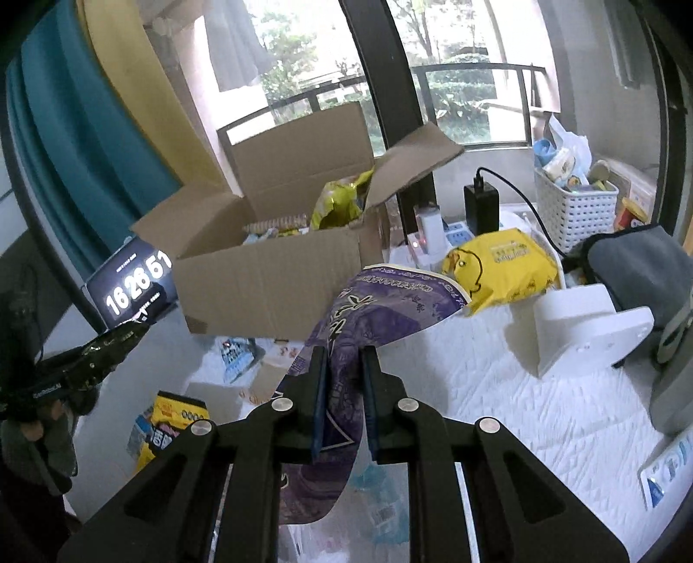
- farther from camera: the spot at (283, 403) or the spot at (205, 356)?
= spot at (205, 356)
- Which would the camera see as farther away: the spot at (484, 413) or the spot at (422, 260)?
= spot at (422, 260)
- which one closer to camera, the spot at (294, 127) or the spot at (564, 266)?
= spot at (564, 266)
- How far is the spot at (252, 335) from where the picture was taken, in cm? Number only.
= 30.9
